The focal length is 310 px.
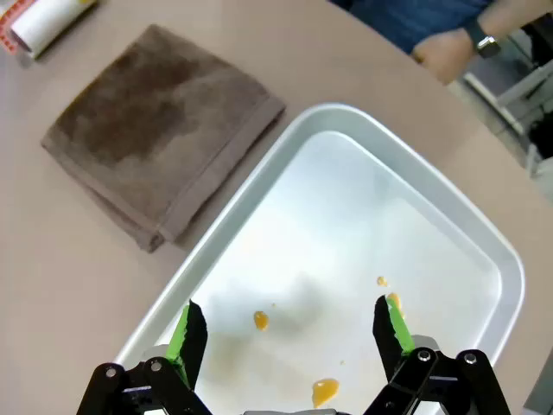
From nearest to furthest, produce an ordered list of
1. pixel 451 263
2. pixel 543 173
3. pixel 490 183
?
pixel 451 263 < pixel 490 183 < pixel 543 173

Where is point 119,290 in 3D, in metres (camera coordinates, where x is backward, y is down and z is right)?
(-0.229, 0.062, -0.127)

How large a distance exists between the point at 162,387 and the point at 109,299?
0.17 meters

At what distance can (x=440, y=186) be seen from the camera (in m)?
0.26

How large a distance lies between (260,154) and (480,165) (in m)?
0.24

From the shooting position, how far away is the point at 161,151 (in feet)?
0.79

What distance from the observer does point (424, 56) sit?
0.39m

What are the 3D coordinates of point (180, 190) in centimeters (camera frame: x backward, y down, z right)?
(-22.7, -1.7, -7.2)

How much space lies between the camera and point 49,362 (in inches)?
8.15

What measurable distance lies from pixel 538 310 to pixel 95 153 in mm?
509

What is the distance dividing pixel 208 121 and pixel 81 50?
0.18 m

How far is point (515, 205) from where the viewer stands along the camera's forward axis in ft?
0.97

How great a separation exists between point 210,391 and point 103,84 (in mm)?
285

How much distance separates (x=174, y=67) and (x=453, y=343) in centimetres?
37.0

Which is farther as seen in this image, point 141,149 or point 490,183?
point 490,183

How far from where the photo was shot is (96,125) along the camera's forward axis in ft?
0.78

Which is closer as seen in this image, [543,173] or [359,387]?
[359,387]

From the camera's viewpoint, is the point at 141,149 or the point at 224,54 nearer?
the point at 141,149

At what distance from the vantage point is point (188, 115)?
24.8cm

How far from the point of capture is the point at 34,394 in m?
0.20

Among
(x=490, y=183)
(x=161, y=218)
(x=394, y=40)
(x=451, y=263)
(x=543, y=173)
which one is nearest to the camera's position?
(x=161, y=218)

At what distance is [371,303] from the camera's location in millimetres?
253

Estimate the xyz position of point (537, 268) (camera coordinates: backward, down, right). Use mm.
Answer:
(-287, 67, 318)
